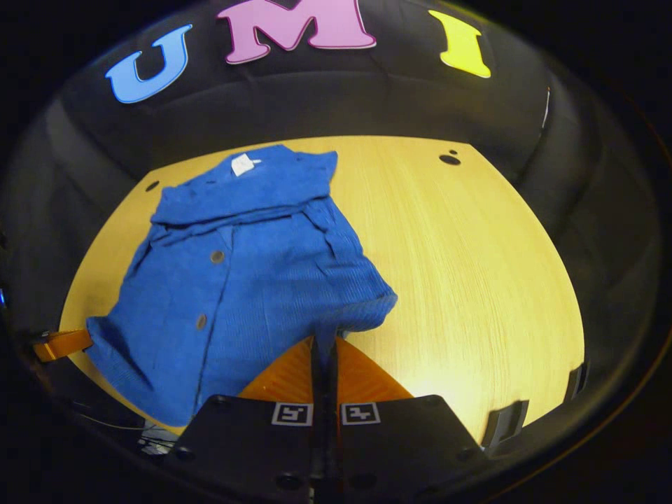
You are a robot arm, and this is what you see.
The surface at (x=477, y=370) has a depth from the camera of 7 in.
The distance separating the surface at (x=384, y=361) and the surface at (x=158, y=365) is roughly 11 in.
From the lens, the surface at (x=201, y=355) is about 8 in away.
